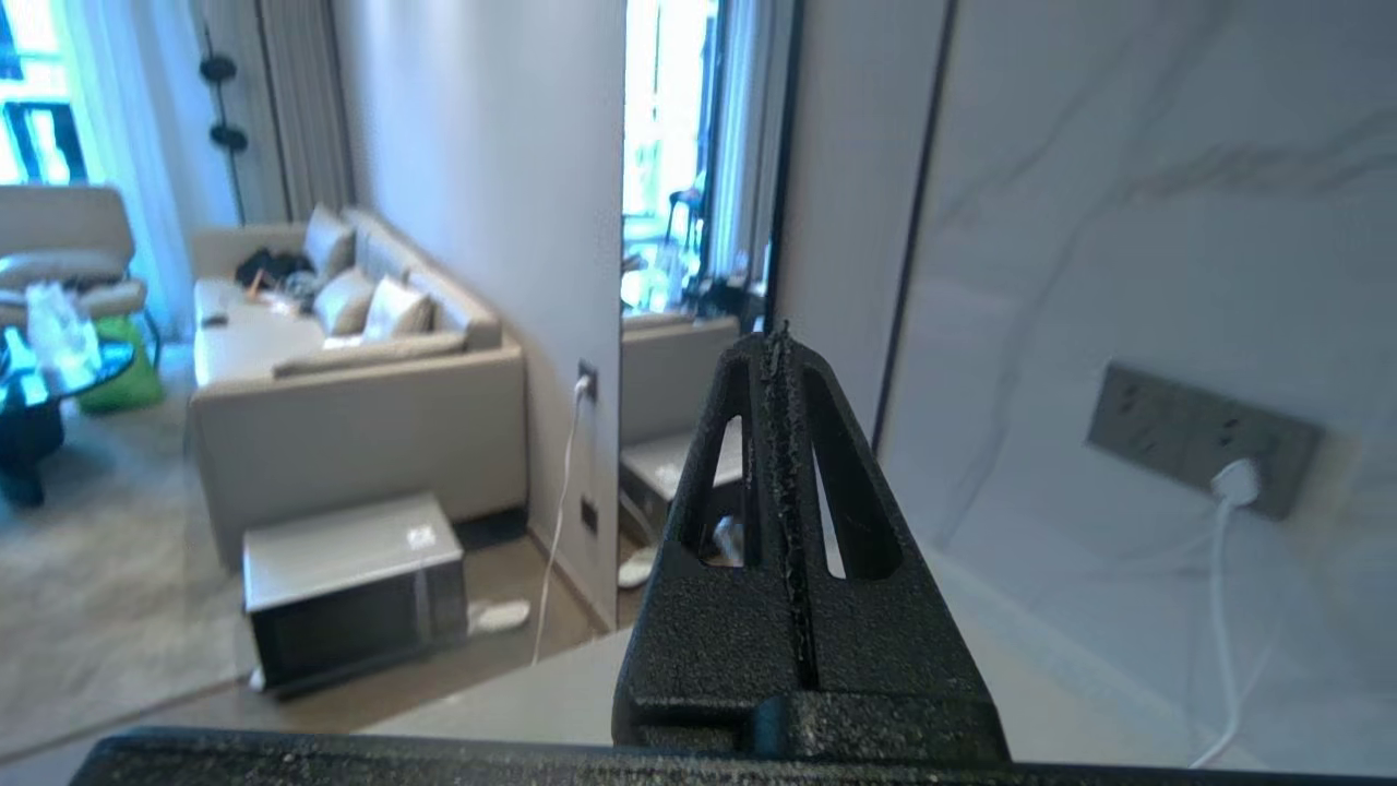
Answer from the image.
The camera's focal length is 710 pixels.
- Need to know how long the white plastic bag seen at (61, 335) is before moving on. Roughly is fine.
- 27 cm end to end.
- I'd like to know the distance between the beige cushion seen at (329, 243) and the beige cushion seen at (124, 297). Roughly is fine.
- That's roughly 80 cm.
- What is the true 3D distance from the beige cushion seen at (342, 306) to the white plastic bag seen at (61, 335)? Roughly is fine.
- Approximately 83 cm.
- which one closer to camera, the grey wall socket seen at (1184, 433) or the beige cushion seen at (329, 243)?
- The grey wall socket is closer.
